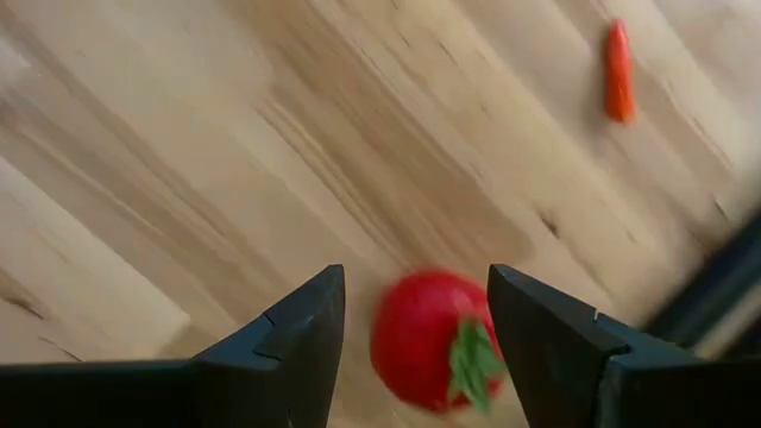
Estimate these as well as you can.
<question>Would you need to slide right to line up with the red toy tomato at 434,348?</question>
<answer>yes</answer>
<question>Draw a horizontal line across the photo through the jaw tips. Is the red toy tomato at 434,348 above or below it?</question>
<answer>below</answer>
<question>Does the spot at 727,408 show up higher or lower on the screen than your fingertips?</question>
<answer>lower</answer>
